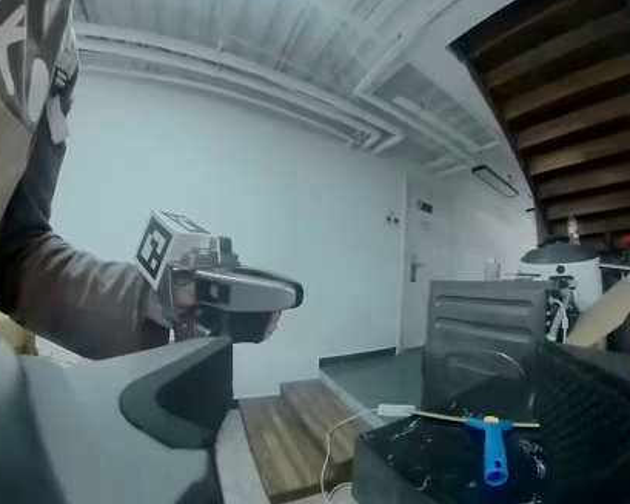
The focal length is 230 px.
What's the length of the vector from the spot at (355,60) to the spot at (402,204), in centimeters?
About 164.5 cm
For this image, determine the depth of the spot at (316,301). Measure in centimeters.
About 212.6 cm
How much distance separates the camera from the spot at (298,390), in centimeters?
About 180.3 cm
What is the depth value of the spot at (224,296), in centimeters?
About 23.2 cm
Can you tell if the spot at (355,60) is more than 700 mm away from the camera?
Yep
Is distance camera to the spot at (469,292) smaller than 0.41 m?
Nope
